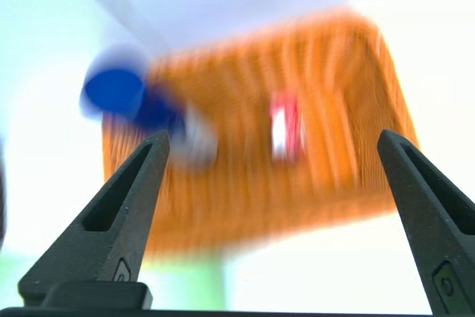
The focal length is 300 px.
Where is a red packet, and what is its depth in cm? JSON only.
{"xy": [286, 115], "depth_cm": 25.6}
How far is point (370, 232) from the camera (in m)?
0.31
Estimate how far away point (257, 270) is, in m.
0.33
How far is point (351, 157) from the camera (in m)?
0.33
